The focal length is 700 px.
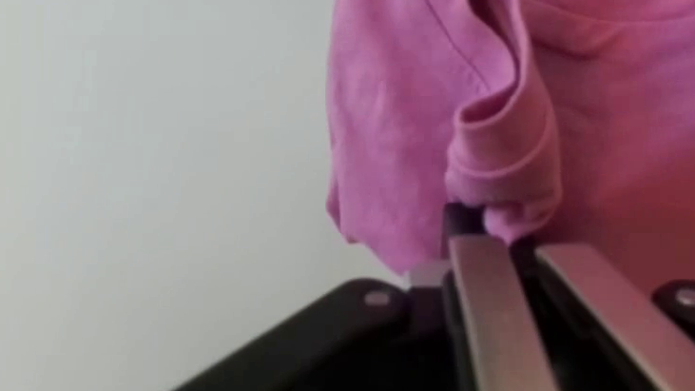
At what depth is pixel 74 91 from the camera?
0.562 m

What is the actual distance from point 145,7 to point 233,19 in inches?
2.97

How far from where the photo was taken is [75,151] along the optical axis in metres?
0.544

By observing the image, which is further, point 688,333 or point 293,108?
point 293,108

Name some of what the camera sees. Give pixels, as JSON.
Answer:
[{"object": "pink garment", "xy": [660, 91]}]

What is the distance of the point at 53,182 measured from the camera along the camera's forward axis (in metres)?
0.532

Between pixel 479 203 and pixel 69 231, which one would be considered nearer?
pixel 479 203

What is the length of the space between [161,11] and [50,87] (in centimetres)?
11.4

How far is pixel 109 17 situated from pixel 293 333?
55.2 cm

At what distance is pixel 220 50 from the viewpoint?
1.963 feet

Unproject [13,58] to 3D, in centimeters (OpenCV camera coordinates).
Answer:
(-27.0, -11.1, 56.4)

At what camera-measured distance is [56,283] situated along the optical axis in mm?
507

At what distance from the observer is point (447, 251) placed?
0.498ft

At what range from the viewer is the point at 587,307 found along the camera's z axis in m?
0.116

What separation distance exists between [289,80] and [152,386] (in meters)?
0.269

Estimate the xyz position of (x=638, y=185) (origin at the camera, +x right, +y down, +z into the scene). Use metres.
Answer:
(0.070, -0.002, 0.168)

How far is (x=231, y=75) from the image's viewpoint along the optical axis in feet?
1.940

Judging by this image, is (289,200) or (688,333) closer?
(688,333)
